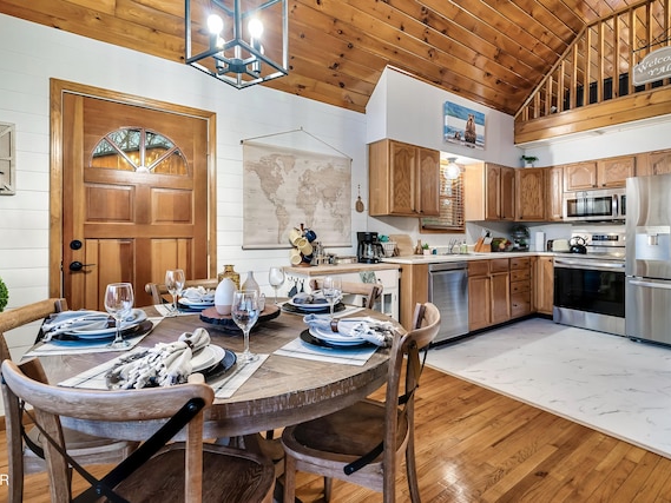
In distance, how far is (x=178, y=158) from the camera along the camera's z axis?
305 centimetres

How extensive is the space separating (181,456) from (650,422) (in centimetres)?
284

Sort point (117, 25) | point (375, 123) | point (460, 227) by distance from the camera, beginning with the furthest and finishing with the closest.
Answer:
point (460, 227)
point (375, 123)
point (117, 25)

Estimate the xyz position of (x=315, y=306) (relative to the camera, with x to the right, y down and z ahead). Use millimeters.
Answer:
(-102, 280, 1851)

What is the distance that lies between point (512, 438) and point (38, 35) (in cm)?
397

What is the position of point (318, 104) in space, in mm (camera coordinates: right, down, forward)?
(-176, -1556, 3858)

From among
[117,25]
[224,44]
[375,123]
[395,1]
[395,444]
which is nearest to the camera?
[395,444]

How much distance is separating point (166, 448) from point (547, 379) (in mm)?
2998

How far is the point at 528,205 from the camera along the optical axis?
5.54 m

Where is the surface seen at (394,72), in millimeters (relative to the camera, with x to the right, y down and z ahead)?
(660, -2015, 4113)

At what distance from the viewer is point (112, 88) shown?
270cm

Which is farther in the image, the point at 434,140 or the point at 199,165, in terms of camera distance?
the point at 434,140

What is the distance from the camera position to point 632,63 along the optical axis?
4645mm

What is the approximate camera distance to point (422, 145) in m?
4.42

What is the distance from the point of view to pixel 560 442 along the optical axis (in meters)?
2.18

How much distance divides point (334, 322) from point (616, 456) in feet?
6.14

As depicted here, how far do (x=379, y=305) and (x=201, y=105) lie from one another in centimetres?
250

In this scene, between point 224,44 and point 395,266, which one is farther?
point 395,266

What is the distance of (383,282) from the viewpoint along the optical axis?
373 cm

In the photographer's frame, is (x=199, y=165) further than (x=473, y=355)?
No

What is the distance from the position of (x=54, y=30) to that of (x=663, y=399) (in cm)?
502

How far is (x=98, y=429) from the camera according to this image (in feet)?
2.83

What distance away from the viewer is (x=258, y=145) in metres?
3.44
